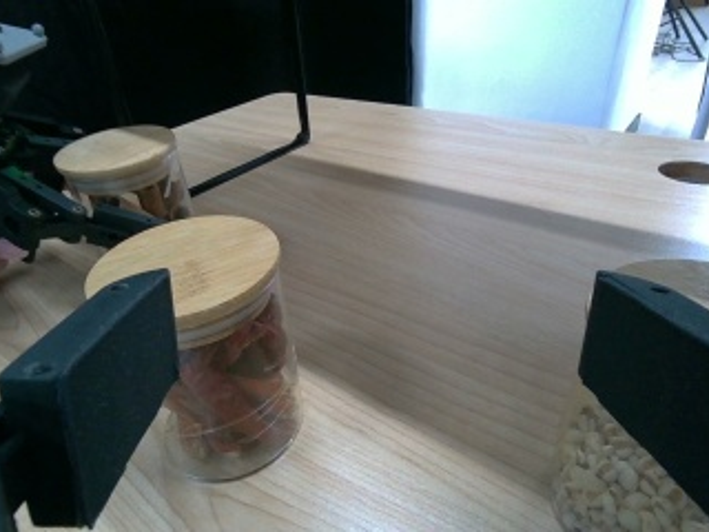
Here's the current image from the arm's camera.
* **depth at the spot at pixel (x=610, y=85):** 163 centimeters
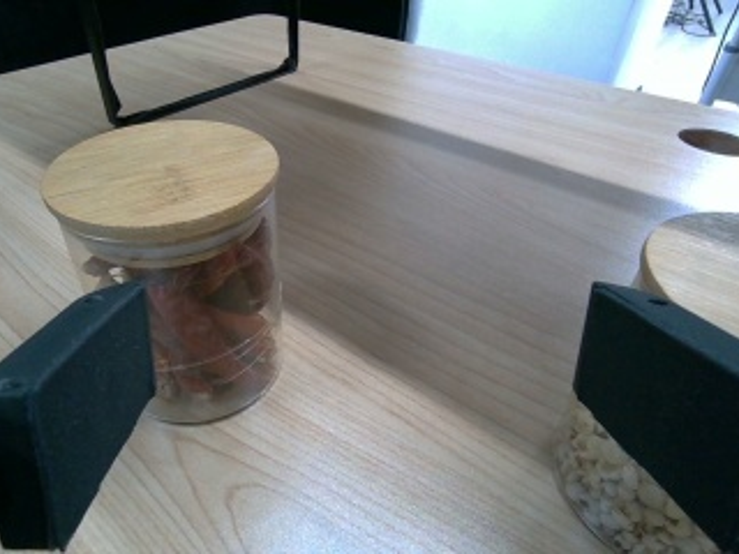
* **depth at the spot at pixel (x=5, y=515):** 6 centimeters
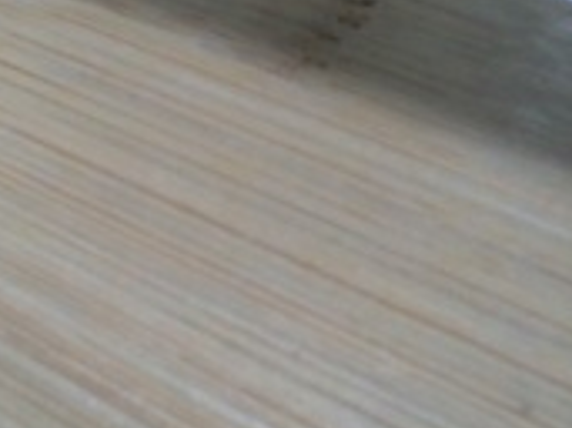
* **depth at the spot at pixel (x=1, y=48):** 5 centimeters
